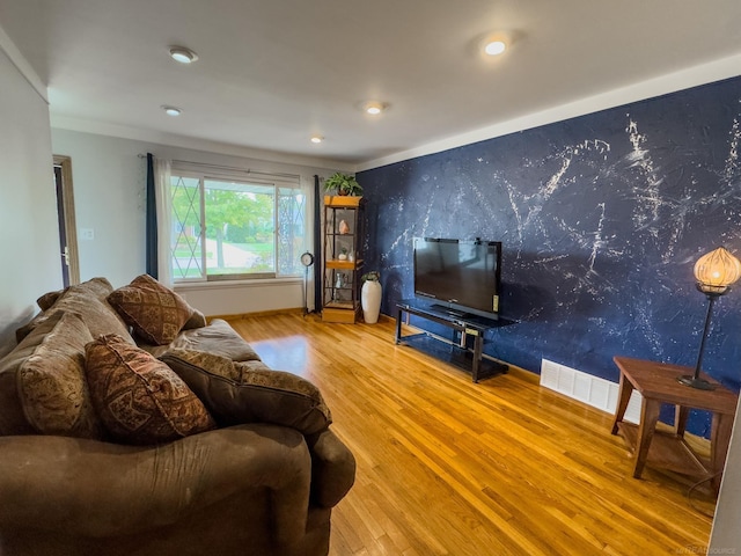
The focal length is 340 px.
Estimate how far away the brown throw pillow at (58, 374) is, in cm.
92.3
